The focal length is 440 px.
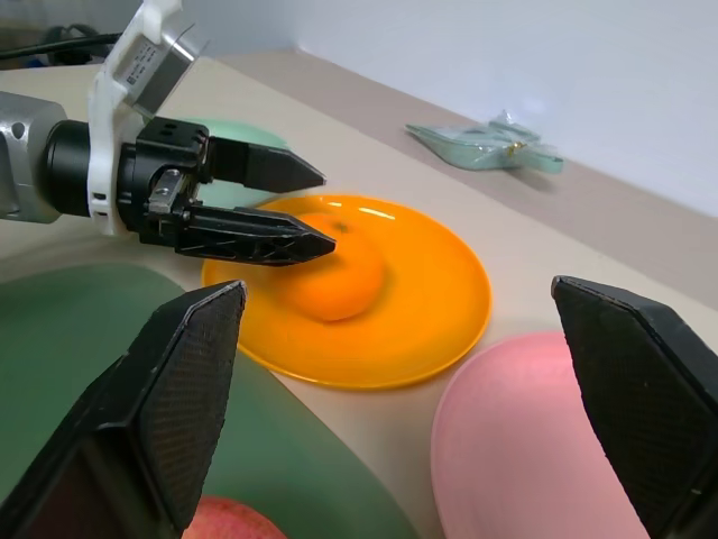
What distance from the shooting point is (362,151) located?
51.3 centimetres

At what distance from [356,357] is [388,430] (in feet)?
0.149

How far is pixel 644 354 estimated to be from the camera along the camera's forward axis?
6.9 centimetres

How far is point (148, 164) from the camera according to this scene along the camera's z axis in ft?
0.699

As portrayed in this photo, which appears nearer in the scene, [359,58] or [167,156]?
[167,156]

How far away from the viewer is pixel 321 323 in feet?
0.909

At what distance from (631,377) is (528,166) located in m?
0.492

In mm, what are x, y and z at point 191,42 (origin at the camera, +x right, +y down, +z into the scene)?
(-71, -99, 191)

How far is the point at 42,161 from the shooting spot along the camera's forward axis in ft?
0.680

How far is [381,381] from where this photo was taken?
24.0 cm

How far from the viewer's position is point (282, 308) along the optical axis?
279 millimetres

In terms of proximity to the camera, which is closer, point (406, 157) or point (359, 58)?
point (406, 157)

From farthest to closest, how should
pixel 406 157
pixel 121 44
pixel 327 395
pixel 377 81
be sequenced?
1. pixel 377 81
2. pixel 406 157
3. pixel 327 395
4. pixel 121 44

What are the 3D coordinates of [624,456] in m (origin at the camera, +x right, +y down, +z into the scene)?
(0.046, 0.032, 0.074)

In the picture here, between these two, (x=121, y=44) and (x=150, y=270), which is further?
(x=150, y=270)

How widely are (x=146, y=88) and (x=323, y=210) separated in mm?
186

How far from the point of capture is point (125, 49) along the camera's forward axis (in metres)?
0.181

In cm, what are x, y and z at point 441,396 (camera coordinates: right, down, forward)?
(4.9, 7.2, 24.8)

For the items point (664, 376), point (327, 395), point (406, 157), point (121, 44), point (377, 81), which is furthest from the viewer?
point (377, 81)

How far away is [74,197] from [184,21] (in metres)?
0.099

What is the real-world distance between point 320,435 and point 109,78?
19.1cm

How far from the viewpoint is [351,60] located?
2.327ft

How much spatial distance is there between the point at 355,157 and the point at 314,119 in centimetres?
11.5
